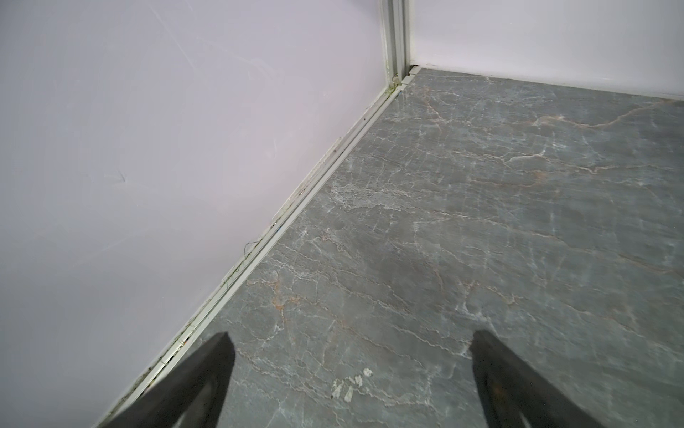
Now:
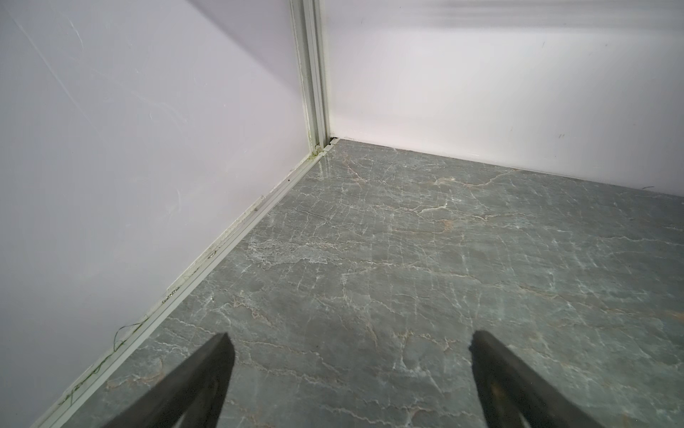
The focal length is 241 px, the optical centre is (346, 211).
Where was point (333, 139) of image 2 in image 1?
[414, 68]
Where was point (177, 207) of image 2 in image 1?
[274, 154]
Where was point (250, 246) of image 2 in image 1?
[333, 190]
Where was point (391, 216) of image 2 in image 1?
[472, 165]
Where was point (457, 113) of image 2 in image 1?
[588, 22]
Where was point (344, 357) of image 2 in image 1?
[412, 293]
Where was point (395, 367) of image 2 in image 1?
[458, 309]
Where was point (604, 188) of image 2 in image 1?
out of view
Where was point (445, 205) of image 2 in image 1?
[542, 153]
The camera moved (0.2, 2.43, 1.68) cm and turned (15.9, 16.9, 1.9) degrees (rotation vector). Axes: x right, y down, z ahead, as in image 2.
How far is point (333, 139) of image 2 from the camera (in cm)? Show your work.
In image 1: (414, 68)
Lens distortion: small, but non-square pixels can throw off triangulation
Depth ≈ 50.9 cm
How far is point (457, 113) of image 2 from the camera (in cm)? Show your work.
In image 1: (588, 22)
Lens distortion: small, but non-square pixels can throw off triangulation
Depth ≈ 39.2 cm
